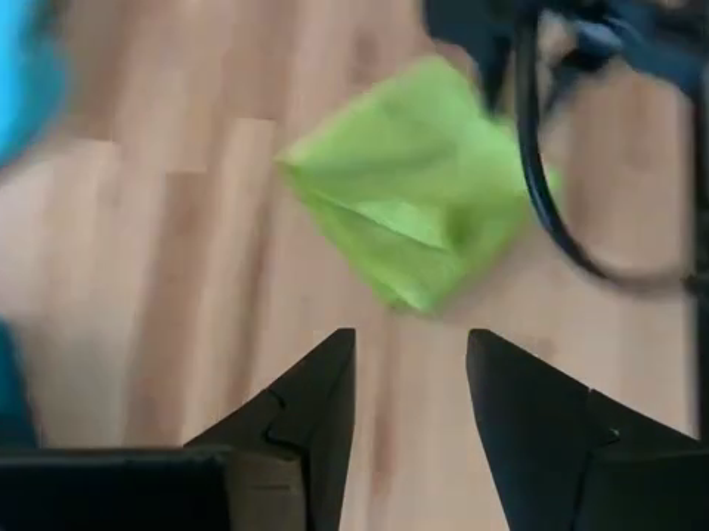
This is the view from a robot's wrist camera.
Give the depth of the surface at (384, 50) relative to the camera. (Unit: centimetres) Answer in JSON. Answer: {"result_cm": 38.4}
So how far away from us is the surface at (330, 500) in this picture? (Unit: centimetres) Answer in JSON. Answer: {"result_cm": 7.5}
Can you tell how far the surface at (575, 98) is from the camera? (Unit: centimetres) Answer in JSON. Answer: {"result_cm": 37.2}
